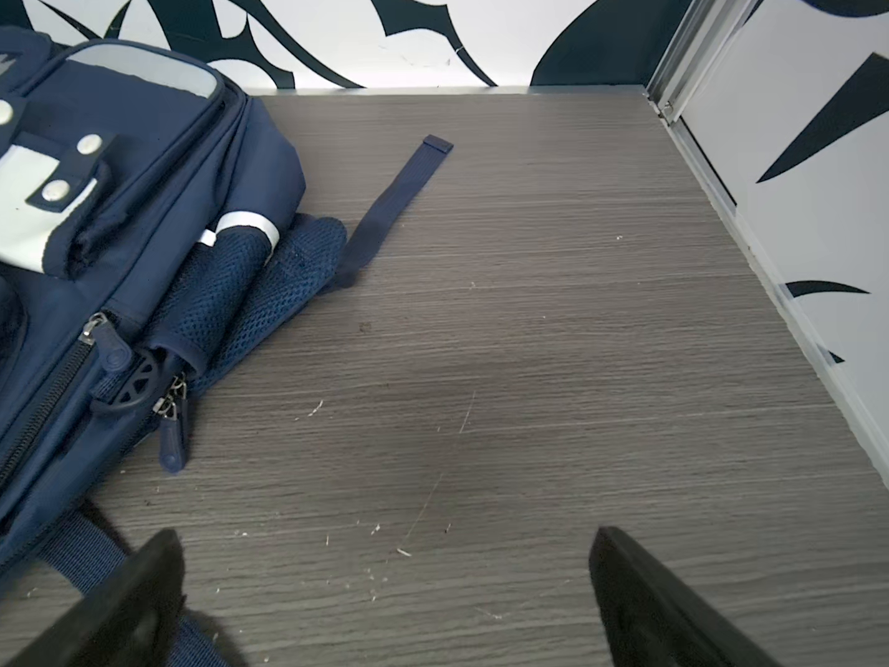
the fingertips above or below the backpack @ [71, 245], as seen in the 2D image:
below
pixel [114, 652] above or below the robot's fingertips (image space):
below
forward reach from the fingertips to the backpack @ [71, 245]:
14.0 centimeters
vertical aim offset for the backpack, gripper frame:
up by 1.9 centimeters
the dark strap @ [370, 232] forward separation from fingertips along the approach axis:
25.2 centimeters
